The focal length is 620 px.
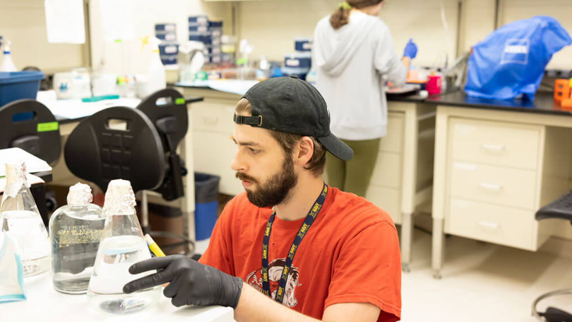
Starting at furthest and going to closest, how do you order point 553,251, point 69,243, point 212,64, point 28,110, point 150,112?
point 212,64 → point 553,251 → point 150,112 → point 28,110 → point 69,243

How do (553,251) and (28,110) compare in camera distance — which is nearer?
(28,110)

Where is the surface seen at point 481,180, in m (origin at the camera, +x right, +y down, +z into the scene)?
(0.93, 0.09, 2.97)

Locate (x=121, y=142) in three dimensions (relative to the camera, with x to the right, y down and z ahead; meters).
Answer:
(-0.67, -0.08, 2.49)

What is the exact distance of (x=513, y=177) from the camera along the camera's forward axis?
2.88 metres

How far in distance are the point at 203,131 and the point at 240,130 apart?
2928 mm

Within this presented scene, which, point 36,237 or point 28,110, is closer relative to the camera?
point 36,237

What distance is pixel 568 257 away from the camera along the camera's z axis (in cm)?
345

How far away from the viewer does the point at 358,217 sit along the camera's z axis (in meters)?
1.12

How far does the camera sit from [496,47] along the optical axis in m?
3.04

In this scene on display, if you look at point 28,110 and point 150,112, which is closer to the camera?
point 28,110

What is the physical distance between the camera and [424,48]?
12.8 feet

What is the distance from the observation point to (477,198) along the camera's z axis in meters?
3.01

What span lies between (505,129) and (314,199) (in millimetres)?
1949

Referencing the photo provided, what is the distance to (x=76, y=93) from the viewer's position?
323cm

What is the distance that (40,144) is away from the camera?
242 centimetres

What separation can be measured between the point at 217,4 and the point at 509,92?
247cm

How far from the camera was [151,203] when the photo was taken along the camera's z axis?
11.8 ft

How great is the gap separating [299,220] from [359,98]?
194cm

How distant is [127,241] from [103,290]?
0.08m

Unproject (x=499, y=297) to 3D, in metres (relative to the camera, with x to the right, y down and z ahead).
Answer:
(1.00, 0.64, 2.92)

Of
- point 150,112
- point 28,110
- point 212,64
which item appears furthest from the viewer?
point 212,64

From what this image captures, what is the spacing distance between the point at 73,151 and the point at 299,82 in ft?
5.59
